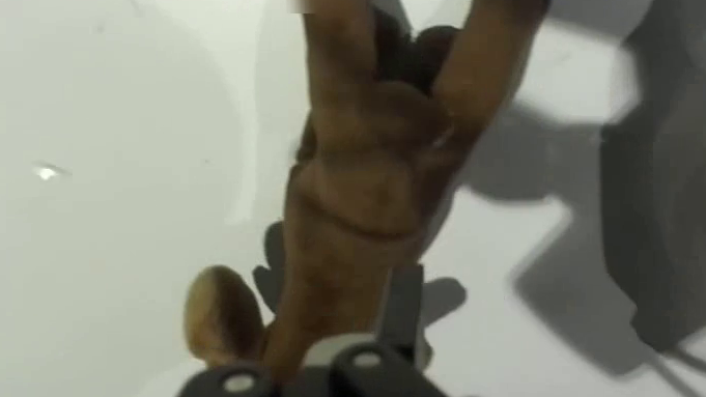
Estimate the real-world distance between the point at (110, 32) and the point at (228, 167). (Unit: mm) A rough figure will do. Just the number.
Answer:
74
camera to the point at (537, 152) distance pls
(Unit: mm) A rough figure will do. Just the number.
Answer:
333
Does the point at (131, 236) sit beyond the 580 mm mark from the camera? (yes/no)
Answer:
no
